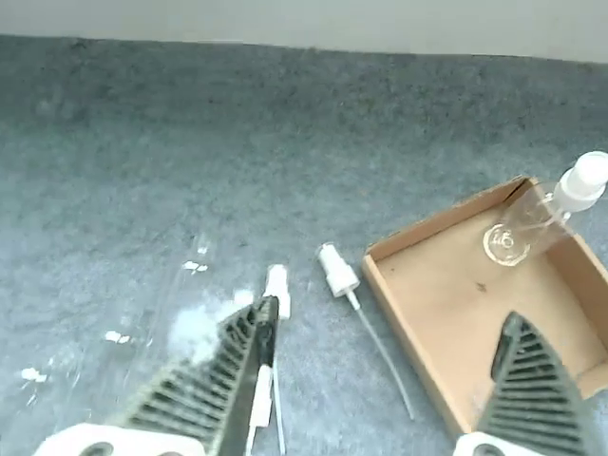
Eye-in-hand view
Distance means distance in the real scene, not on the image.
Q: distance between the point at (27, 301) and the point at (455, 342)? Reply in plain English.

It's about 0.343m.

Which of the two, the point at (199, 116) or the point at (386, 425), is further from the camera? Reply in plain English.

The more distant is the point at (199, 116).

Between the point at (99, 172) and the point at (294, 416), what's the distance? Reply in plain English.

0.269m

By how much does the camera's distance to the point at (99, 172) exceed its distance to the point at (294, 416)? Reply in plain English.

That's about 0.069m.

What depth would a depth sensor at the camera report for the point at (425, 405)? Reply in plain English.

0.319m or so.

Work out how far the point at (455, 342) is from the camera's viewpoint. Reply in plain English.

Maybe 0.334m.

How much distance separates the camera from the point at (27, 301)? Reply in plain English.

Roughly 0.347m.

